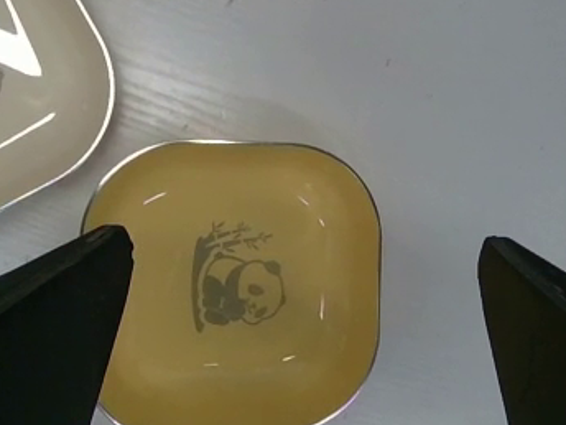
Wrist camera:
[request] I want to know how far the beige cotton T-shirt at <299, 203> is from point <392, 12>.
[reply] no beige cotton T-shirt in view
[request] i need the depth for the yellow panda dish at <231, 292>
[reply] around 34.4 cm
